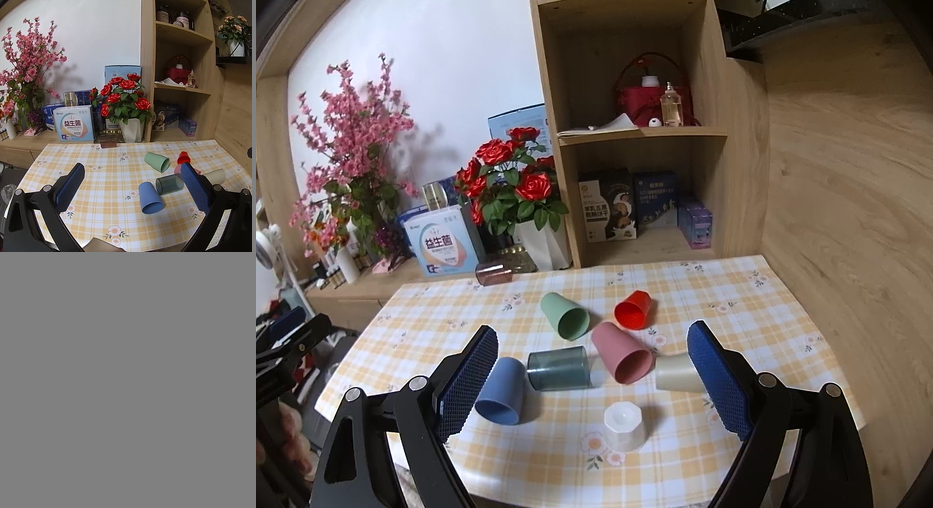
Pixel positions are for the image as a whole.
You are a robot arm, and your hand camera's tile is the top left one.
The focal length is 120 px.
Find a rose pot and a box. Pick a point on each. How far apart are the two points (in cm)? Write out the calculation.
Rose pot: pixel (132, 129), depth ≈ 69.7 cm
Box: pixel (74, 124), depth ≈ 72.1 cm
Difference across the image ≈ 38.1 cm
Depth difference = 72.1 − 69.7 = 2.4 cm
Total distance = √(difference across the image² + depth difference²) = √(38.1² + 2.4²) = 38.2 cm
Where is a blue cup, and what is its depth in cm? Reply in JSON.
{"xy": [150, 197], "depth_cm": 30.9}
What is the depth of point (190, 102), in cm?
90.3
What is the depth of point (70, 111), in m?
0.686
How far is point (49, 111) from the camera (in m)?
0.848
